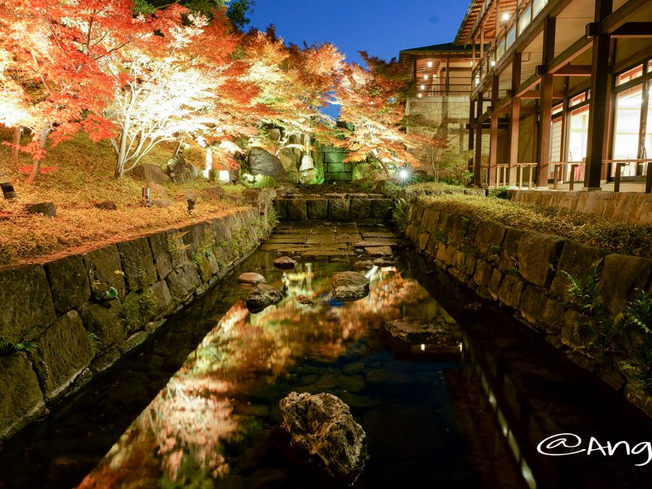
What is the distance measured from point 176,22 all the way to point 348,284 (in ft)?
24.0

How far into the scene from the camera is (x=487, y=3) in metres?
14.1

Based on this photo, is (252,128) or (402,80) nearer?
(252,128)

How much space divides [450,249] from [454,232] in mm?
390

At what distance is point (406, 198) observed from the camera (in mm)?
14727

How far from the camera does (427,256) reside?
33.8 feet

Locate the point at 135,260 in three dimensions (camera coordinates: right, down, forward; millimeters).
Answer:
(-2482, 210, 5305)

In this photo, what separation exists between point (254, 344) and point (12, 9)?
7152mm

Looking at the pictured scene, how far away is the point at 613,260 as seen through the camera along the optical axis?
3.73 m

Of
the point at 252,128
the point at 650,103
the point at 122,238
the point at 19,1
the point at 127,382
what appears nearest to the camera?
the point at 127,382

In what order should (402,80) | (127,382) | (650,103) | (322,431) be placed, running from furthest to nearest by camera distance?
1. (402,80)
2. (650,103)
3. (127,382)
4. (322,431)

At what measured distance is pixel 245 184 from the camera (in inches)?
695

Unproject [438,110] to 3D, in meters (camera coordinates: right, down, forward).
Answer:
(6.52, -7.70, 21.74)

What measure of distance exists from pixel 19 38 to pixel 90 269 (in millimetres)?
5177

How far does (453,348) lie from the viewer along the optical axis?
486cm

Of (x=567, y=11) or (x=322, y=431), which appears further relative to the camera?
(x=567, y=11)

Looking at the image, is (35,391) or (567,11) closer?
(35,391)

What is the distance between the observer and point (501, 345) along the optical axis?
4.85 m

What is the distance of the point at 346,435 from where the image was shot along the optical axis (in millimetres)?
3039

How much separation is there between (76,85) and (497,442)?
8886 millimetres

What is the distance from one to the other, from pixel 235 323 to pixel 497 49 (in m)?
14.9

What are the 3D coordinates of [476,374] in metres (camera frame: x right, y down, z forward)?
(1.70, 1.46, 4.22)

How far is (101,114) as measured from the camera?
8.79m
